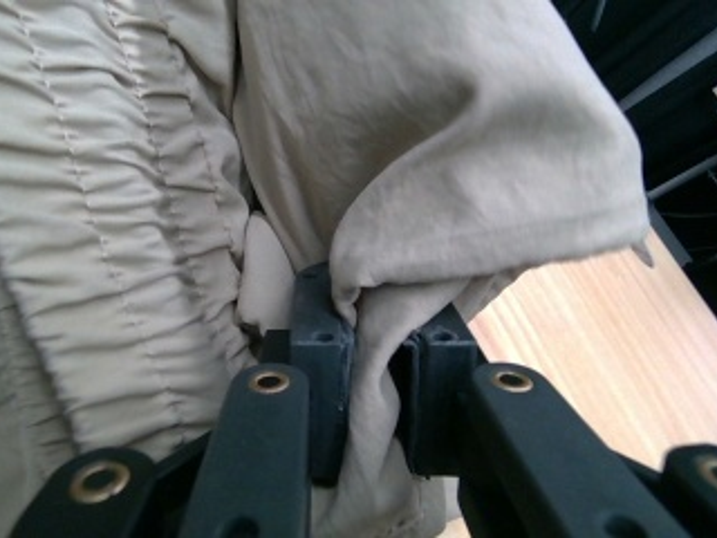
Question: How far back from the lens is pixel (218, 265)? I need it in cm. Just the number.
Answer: 11.6

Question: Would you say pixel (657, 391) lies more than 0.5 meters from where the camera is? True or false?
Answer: false

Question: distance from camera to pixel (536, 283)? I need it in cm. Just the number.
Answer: 27.2

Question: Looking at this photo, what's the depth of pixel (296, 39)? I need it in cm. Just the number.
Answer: 9.8

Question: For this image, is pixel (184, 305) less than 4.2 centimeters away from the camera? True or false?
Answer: false

